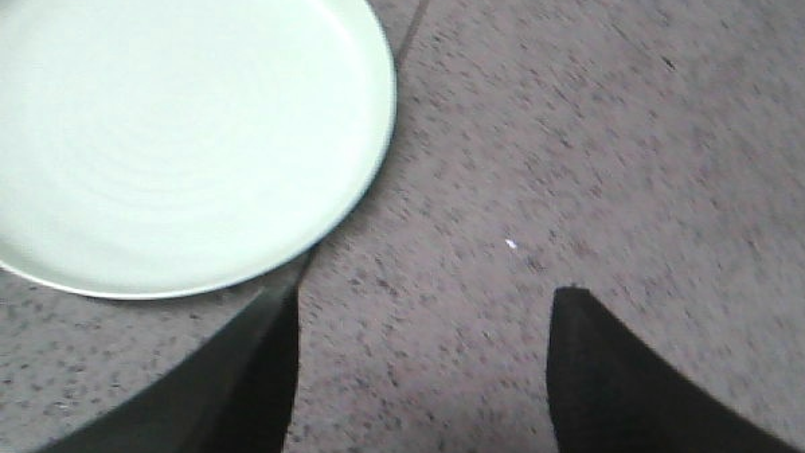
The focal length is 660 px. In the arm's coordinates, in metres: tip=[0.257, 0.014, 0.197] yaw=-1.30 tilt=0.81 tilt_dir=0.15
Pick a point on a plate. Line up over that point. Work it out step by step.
Plate: at (176, 96)
Where the gripper would land: (371, 399)
Gap right in the picture: about -0.085 m
Gap up in the picture: about 0.118 m
Picture right, in the arm's axes = (cos(yaw), sin(yaw)) = (cos(-1.30), sin(-1.30)) = (0.267, -0.964)
Picture up, in the arm's axes = (-sin(yaw), cos(yaw)) = (0.964, 0.267)
Move = gap right * picture right + gap up * picture up = -0.085 * (0.267, -0.964) + 0.118 * (0.964, 0.267) = (0.091, 0.113) m
Goal = tip + move = (0.257, 0.014) + (0.091, 0.113) = (0.348, 0.127) m
Distance to move = sqrt(0.091^2 + 0.113^2) = 0.145 m
Lined up to begin with (within 0.02 m)? 0.145 >= 0.02, so no
